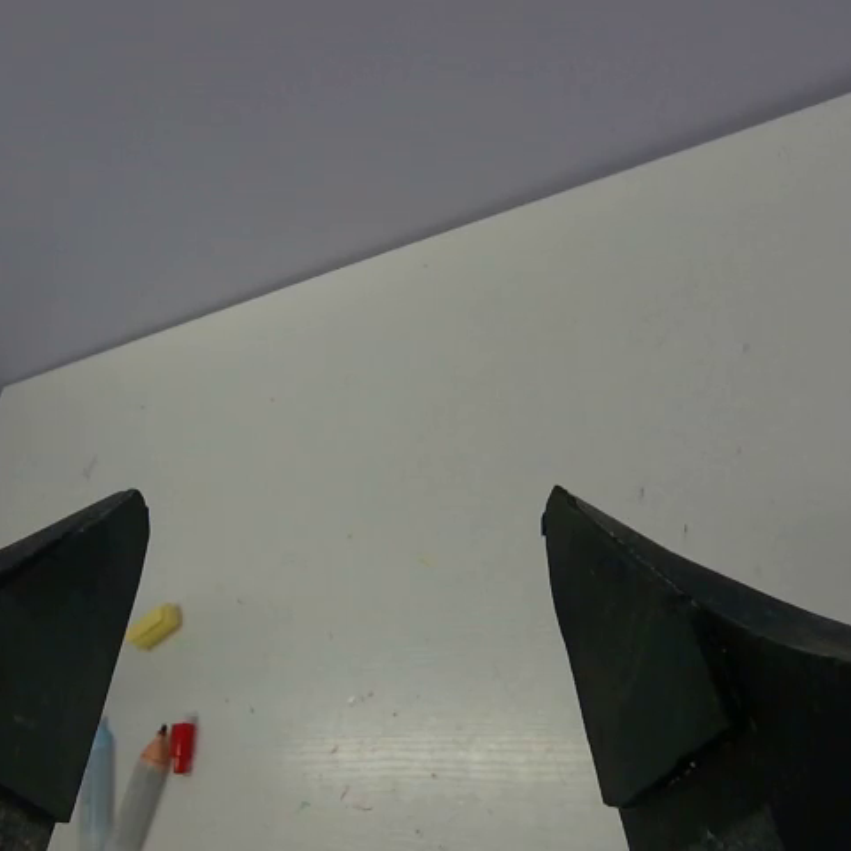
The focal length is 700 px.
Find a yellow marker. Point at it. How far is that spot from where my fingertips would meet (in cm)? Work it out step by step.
Where the fingertips would meet: pixel (341, 508), depth ≈ 14.9 cm
Yellow marker: pixel (162, 621), depth ≈ 57.4 cm
Ahead = object depth − fingertip depth = 57.4 − 14.9 = 42.5 cm
Right of the fingertips ≈ -16.3 cm
Down from the fingertips ≈ 14.6 cm
Total distance = √(ahead² + right² + down²) = √(42.5² + (-16.3)² + 14.6²) = 47.8 cm
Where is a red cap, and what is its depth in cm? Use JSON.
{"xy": [181, 731], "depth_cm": 51.4}
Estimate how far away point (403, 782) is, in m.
0.426
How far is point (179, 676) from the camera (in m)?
0.555
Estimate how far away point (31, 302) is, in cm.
79.9
